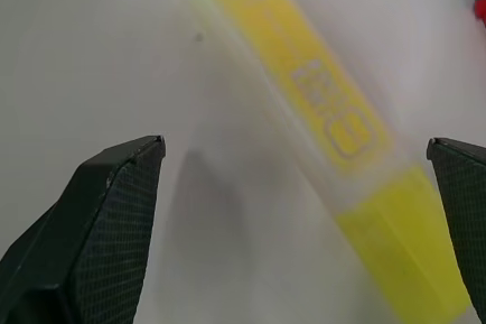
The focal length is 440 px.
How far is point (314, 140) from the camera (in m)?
0.11
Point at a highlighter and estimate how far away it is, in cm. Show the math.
Position in the image: (321, 136)
Edges: (296, 158), (372, 106)
Apparent span = √((372 - 296)² + (158 - 106)²) = 92 px
Physical span ≈ 2.4 cm
Distance = focal length × physical span / apparent span = 440 × 2.4 / 92 = 11.5 cm
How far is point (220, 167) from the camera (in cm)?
11.5
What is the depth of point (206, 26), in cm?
12.2
